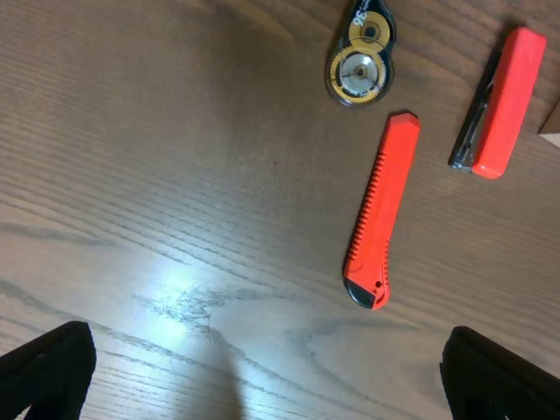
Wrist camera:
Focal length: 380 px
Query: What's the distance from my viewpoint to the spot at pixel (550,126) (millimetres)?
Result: Estimated at 293 mm.
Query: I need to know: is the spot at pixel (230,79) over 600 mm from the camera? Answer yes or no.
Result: no
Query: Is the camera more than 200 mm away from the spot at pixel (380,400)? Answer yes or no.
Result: yes
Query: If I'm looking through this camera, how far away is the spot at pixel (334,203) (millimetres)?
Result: 291 mm.
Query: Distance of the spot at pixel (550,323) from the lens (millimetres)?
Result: Close to 324 mm.
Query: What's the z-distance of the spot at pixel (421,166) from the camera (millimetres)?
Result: Around 293 mm.
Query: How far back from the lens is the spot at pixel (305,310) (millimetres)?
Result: I'd estimate 302 mm.
